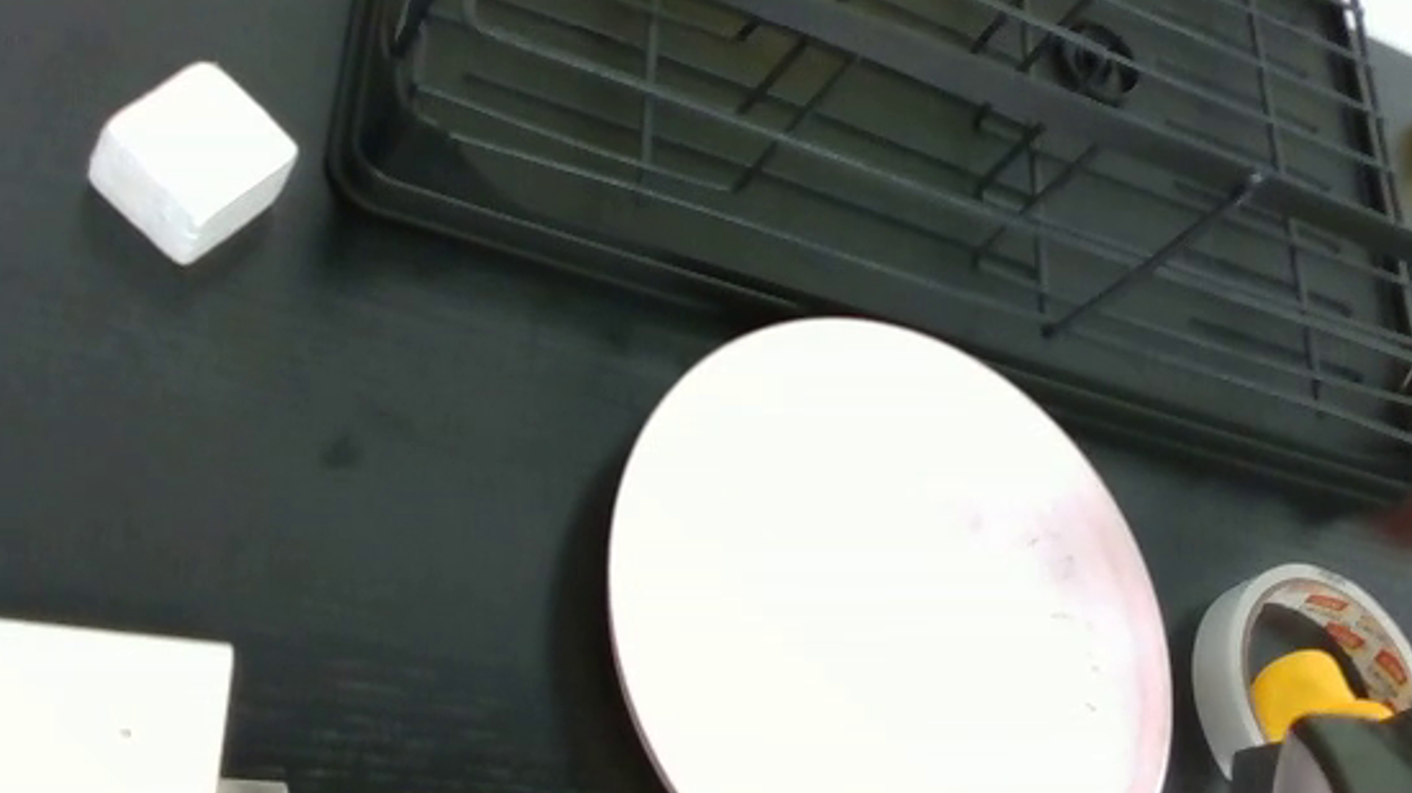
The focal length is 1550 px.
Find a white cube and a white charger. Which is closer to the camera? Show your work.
White cube: pixel (191, 160), depth: about 40.8 cm
White charger: pixel (103, 722), depth: about 33.8 cm
Depths: 33.8 < 40.8
Closer: white charger
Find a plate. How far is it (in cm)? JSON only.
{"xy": [892, 658], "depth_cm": 47.4}
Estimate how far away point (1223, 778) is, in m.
0.522
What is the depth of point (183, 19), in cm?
46.0
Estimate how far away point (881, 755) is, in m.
0.456
